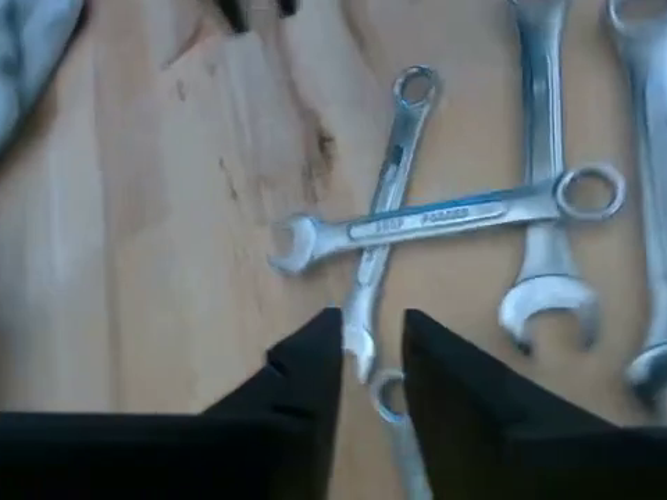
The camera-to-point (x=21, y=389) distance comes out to 9.3 inches.
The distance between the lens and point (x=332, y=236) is 6.2 inches.
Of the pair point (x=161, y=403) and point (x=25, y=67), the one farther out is point (x=25, y=67).
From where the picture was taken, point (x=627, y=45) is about 5.2 inches away.
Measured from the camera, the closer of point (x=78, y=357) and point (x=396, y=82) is point (x=396, y=82).
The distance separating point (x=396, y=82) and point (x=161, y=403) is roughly 6.4 inches.
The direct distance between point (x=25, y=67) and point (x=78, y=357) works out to 7.9 inches.
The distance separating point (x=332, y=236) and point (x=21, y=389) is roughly 8.0 inches.
